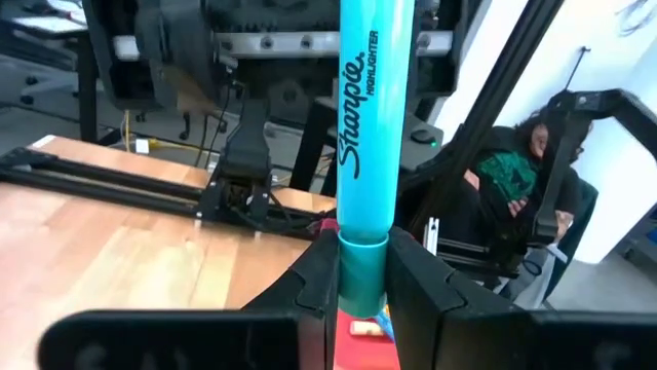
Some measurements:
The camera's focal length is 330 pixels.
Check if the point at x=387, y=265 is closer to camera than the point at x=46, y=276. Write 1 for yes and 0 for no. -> 1
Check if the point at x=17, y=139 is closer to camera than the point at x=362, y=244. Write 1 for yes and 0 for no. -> 0
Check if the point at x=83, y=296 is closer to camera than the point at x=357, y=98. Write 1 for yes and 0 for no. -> 0
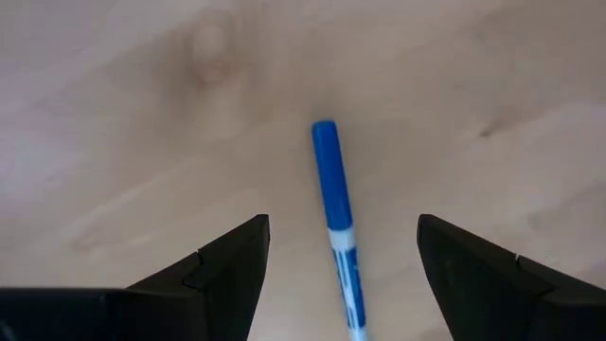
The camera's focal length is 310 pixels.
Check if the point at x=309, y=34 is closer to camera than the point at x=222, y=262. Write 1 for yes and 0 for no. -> 0
